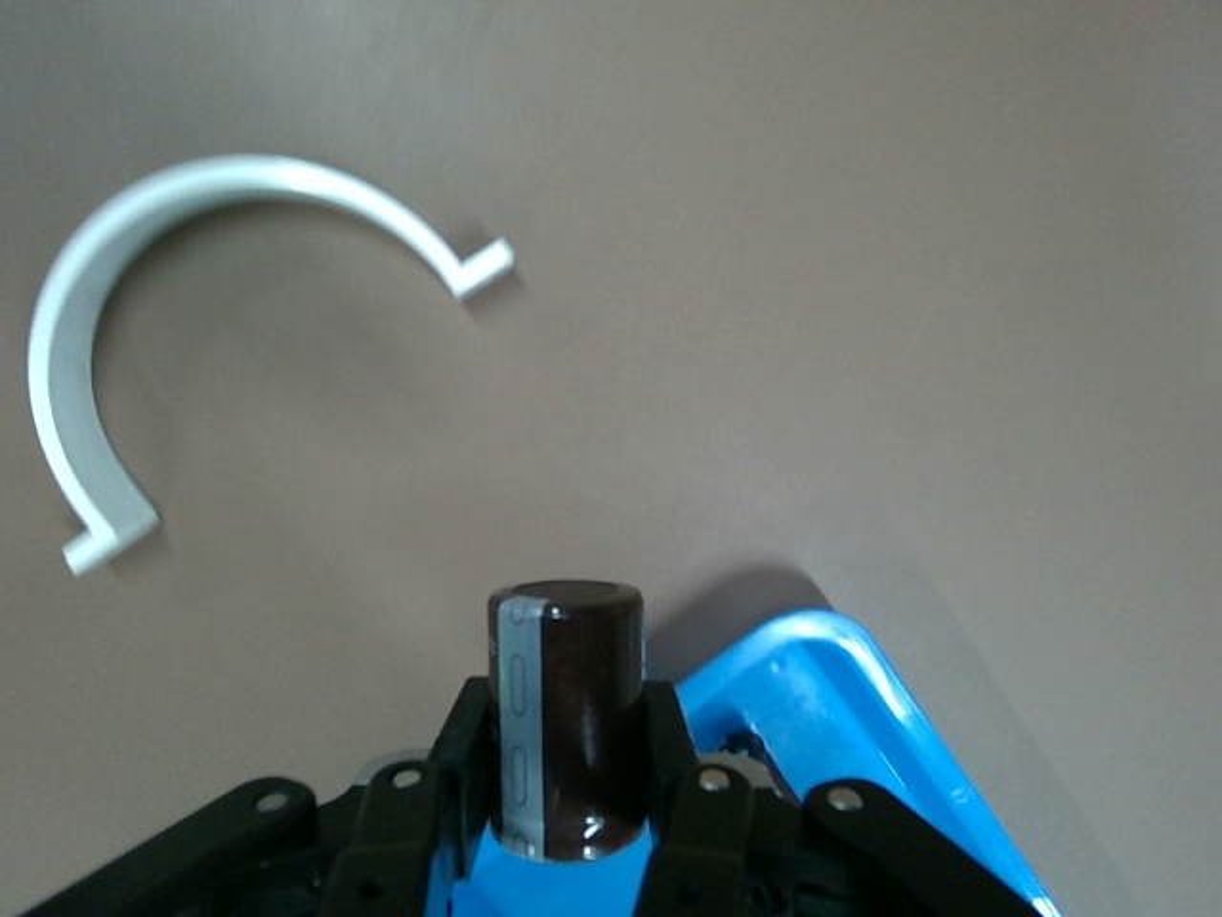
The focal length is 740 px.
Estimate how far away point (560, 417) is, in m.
0.307
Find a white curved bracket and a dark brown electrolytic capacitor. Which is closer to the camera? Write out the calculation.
White curved bracket: at (117, 514), depth ≈ 27.5 cm
Dark brown electrolytic capacitor: at (566, 650), depth ≈ 13.0 cm
Compare the depths: 13.0 < 27.5
Closer to the camera: dark brown electrolytic capacitor
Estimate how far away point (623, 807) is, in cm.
13.4
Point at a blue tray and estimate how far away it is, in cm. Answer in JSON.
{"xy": [808, 682], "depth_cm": 34.6}
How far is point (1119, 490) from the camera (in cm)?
34.9
